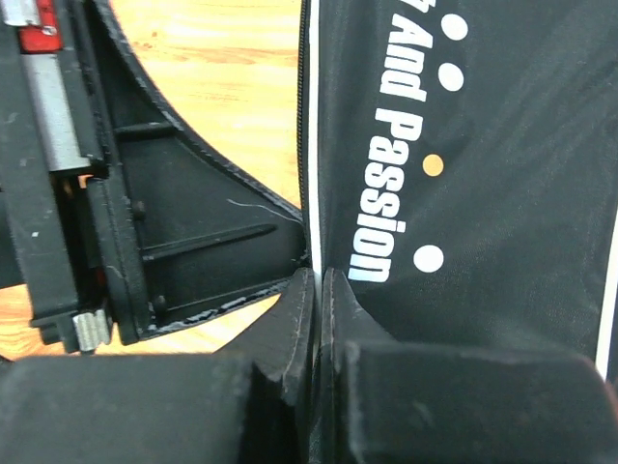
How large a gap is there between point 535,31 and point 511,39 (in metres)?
0.013

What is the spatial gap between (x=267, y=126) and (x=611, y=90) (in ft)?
0.635

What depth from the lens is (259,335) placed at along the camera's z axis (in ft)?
0.284

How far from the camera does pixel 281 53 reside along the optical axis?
0.292 metres

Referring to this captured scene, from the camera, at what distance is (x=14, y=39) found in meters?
0.096

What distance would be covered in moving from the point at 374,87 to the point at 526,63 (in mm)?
72

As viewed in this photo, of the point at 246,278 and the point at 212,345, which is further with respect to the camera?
the point at 212,345

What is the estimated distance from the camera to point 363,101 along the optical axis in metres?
0.152

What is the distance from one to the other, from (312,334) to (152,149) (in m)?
0.080

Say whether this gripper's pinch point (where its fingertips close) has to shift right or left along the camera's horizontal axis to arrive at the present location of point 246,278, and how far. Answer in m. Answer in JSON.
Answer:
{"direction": "left", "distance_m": 0.019}

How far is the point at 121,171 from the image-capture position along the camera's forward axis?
0.115 m

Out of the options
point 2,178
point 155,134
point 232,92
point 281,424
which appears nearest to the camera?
point 281,424

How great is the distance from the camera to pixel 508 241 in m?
0.159

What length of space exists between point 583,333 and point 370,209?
0.098 meters

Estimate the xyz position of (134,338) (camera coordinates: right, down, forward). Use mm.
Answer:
(-50, 30, 119)

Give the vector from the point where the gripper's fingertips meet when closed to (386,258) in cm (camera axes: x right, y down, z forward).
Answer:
(3.1, -0.7, 0.1)

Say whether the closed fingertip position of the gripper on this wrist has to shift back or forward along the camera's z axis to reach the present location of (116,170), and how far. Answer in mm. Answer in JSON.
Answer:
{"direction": "back", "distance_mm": 35}

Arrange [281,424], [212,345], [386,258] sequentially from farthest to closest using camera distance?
1. [212,345]
2. [386,258]
3. [281,424]

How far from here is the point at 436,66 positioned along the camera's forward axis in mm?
163

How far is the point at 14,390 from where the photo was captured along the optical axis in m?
0.033

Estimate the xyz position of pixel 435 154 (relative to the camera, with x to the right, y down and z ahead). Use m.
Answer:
(0.049, -0.030, 0.160)

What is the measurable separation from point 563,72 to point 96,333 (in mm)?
199

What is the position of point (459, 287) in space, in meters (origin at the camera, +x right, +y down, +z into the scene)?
(0.057, 0.021, 0.155)

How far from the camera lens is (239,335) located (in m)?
0.088

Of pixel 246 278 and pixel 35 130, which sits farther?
pixel 246 278

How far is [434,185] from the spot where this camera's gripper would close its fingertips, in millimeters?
63
